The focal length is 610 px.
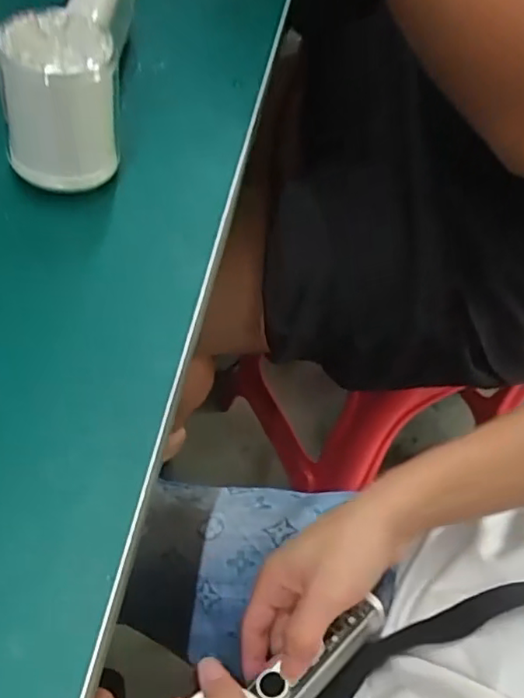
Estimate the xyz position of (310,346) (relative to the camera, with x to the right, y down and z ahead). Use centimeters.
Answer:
(4.3, 0.5, 60.4)

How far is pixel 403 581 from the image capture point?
392 mm

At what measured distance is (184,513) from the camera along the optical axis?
18.07 inches

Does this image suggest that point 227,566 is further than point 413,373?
No

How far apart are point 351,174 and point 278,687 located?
504mm

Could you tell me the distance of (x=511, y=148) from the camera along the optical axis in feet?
1.39

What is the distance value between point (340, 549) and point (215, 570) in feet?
0.43

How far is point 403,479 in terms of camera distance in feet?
1.17

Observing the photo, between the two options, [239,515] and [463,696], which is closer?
[463,696]

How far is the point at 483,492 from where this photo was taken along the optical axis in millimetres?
361

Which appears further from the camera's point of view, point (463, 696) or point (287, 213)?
point (287, 213)

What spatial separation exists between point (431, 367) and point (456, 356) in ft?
0.08

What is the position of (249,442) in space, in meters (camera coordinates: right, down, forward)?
(-0.024, 0.177, 1.102)

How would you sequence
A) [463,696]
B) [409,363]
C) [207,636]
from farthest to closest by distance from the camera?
[409,363]
[207,636]
[463,696]

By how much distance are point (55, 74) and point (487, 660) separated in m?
0.36

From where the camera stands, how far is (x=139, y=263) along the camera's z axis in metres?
0.35

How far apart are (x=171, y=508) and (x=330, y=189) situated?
37.0 centimetres

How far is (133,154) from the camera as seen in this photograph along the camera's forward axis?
36.0 centimetres

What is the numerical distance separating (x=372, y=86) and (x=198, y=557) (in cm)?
45.0

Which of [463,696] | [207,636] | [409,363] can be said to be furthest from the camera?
[409,363]

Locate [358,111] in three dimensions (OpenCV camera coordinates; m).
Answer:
(0.082, -0.204, 0.645)

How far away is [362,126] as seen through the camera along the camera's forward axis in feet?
2.15

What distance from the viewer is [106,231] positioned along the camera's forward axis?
343mm
